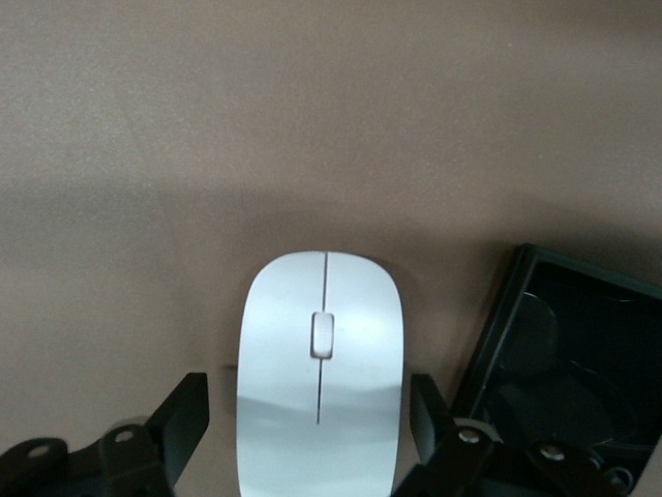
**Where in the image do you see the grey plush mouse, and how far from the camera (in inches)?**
I can't see the grey plush mouse here.

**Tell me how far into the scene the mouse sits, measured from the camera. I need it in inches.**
5.2 inches

